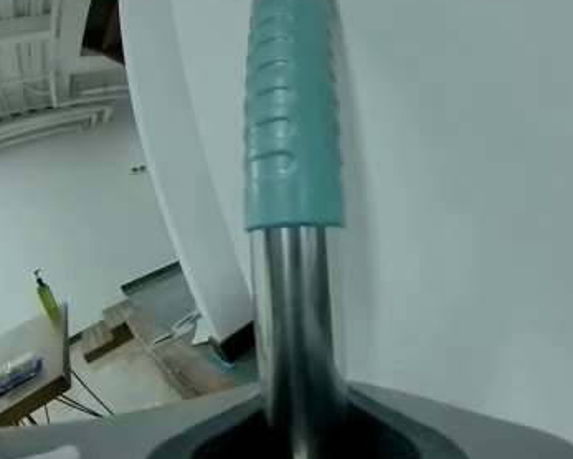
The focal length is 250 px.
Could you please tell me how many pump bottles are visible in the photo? There is one pump bottle visible.
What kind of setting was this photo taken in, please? It was taken indoors, in a room with white walls and a high ceiling with exposed beams.
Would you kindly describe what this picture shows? A wrist or gripper camera view shows a metal rod with a ribbed teal grip in front of a large white surface, with a wooden table holding a green pump bottle, some wooden steps and white walls in the background on the left.
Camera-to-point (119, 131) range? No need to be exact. 10 feet.
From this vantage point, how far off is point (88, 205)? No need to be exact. The depth is 9 feet.
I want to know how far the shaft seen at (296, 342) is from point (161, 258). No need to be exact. They're about 12 feet apart.
